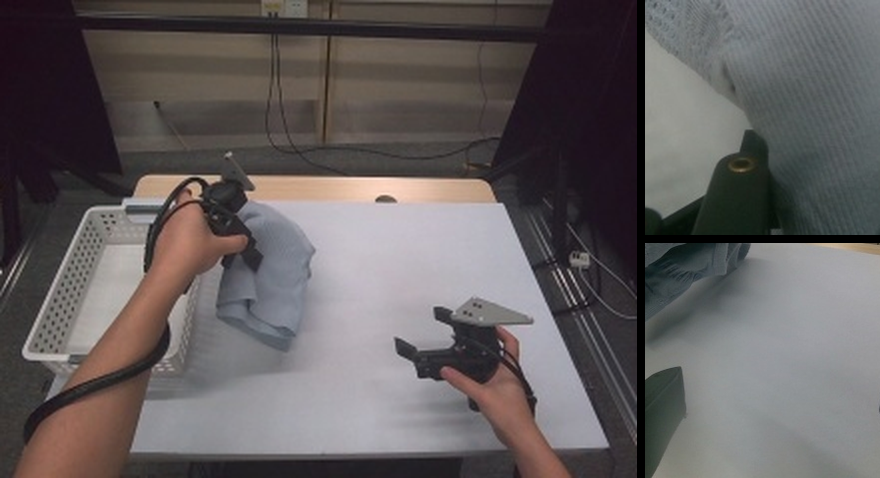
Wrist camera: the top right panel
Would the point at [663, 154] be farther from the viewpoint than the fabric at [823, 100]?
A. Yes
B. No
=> A. Yes
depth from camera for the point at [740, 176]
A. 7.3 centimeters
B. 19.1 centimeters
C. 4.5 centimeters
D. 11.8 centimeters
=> A. 7.3 centimeters
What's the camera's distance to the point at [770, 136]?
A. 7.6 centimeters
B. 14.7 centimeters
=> A. 7.6 centimeters
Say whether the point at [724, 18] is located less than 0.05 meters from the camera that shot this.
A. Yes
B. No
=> B. No
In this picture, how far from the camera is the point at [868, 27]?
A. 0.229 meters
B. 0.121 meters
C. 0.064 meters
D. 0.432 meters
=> C. 0.064 meters
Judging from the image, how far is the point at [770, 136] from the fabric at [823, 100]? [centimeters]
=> 1.6 centimeters
